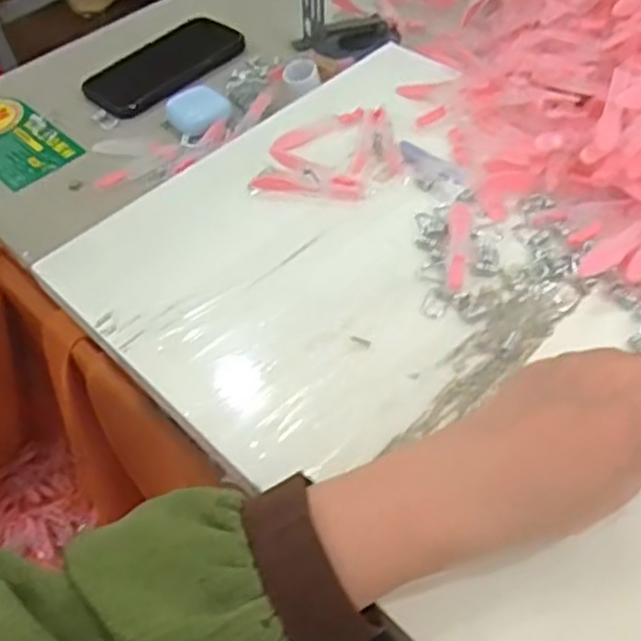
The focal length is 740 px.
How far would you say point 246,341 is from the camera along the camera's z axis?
1.439ft

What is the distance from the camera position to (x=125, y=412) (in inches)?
36.71

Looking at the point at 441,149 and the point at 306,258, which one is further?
the point at 441,149

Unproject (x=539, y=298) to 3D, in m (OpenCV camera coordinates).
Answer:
(0.130, -0.013, 0.439)

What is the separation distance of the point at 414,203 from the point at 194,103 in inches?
8.93

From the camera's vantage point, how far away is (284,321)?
1.451ft

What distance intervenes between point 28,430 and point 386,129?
36.91 inches

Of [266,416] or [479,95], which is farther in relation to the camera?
[479,95]

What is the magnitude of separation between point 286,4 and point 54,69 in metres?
0.247

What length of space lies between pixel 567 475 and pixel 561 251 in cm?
20.2

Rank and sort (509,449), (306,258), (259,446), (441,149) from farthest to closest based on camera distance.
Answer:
(441,149)
(306,258)
(259,446)
(509,449)

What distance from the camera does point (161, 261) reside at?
48.2 centimetres

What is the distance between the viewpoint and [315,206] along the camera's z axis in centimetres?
49.8

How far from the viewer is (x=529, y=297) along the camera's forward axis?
442mm

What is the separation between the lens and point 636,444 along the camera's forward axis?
0.285m

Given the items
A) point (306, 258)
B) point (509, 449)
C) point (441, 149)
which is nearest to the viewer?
point (509, 449)

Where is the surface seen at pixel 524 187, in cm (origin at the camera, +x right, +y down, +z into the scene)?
(13.6, -8.8, 48.7)

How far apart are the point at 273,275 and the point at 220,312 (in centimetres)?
4.2

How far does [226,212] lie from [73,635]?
0.296 meters

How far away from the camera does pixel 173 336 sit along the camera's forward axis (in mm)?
443

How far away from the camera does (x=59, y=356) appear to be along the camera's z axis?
3.071 ft

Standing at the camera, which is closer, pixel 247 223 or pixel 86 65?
pixel 247 223

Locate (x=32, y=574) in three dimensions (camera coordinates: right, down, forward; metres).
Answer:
(-0.115, 0.101, 0.297)
